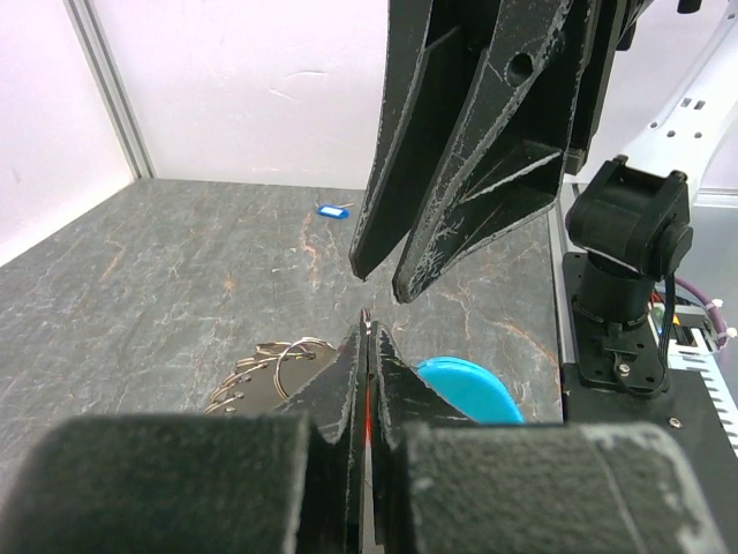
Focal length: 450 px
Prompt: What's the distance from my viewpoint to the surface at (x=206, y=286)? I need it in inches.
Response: 21 inches

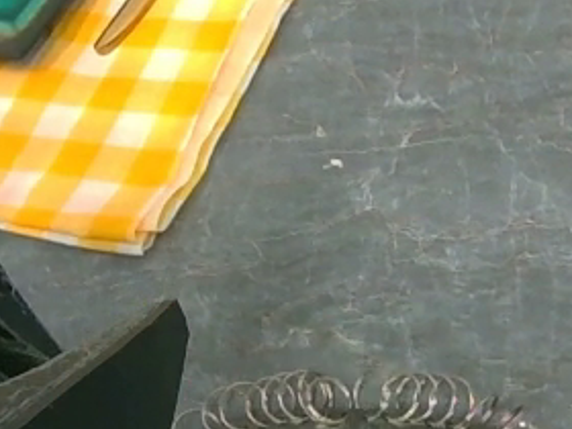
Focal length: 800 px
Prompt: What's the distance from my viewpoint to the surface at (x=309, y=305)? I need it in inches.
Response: 16 inches

